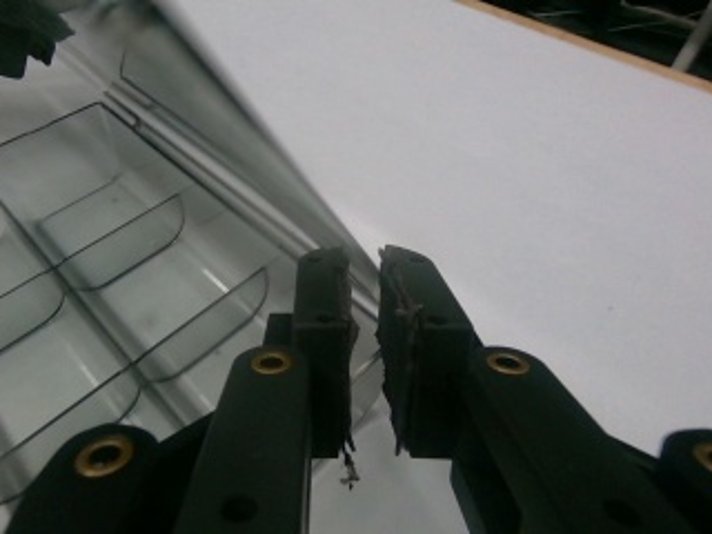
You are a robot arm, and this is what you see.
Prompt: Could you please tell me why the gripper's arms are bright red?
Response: The gripper's arms are actually black rather than bright red.

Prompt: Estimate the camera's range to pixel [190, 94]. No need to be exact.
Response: 31 cm.

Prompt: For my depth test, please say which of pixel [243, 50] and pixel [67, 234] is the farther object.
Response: Pixel [243, 50].

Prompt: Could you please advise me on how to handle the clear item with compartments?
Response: Please hold it gently by its sturdy outer edges and avoid pressing on the thin dividers.

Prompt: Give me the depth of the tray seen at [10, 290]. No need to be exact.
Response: 20 cm.

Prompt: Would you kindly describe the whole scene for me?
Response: A black two-fingered gripper reaches in from the bottom of the view, with brass-coloured rings on its arms and worn-looking fingertips. To the left is a clear, divided container, and a plain white surface fills much of the right side. A dark, cluttered area is visible past a tan edge at the top right.

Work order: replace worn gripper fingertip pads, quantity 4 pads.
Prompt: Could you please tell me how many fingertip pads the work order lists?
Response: The work order lists 4 pads.

